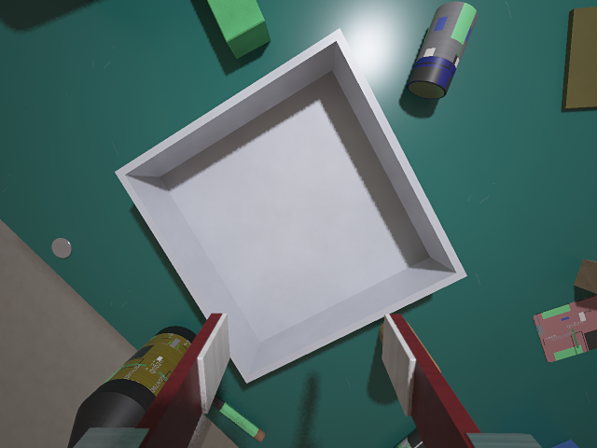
does the bin located at (293,211) exceed 200mm in distance from the camera
True or false? True
Say the depth of the bottle located at (132,385). Depth: 209mm.
Is the battery located at (442,49) nearer the camera than the pencil located at (238,418), or is it the reverse? The battery is in front.
